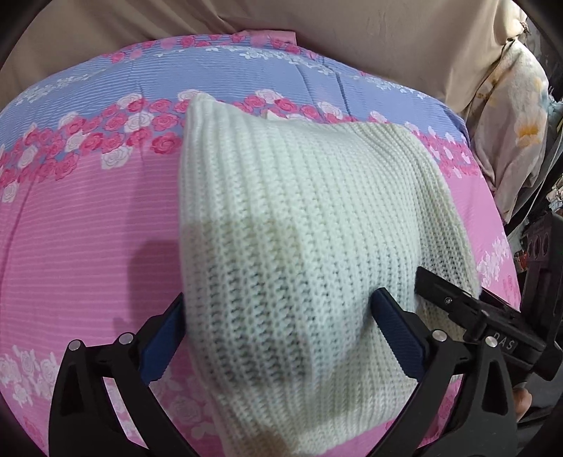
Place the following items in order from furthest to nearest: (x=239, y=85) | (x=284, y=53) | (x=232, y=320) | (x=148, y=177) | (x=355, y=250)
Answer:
(x=284, y=53) > (x=239, y=85) > (x=148, y=177) > (x=355, y=250) > (x=232, y=320)

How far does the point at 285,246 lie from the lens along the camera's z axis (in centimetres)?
9.4

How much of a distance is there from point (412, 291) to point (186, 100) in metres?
0.30

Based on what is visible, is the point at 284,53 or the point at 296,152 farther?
the point at 284,53

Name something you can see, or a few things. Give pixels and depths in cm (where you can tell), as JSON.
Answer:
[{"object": "pale floral fabric", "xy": [510, 123]}, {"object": "folded cream knit sweater", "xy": [299, 218], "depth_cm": 10.1}, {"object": "beige cloth backdrop", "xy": [175, 21]}]

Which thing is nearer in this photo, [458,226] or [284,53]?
[458,226]

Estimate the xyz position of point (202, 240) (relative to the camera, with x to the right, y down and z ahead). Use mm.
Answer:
(-35, 5, 94)

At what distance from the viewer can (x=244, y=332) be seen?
0.08 meters

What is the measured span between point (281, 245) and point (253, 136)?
6.3cm

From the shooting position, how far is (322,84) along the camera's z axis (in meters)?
0.30

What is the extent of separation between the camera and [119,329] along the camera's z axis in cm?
10.6

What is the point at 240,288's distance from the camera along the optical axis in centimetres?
8.7

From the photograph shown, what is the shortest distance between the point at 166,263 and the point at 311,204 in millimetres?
108

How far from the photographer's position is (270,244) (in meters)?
0.09

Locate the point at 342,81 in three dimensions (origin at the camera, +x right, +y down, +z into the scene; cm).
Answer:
(11.2, -26.8, 31.3)

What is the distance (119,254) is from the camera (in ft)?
0.42

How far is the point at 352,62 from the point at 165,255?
0.56 m

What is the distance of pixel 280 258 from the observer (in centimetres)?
9.2
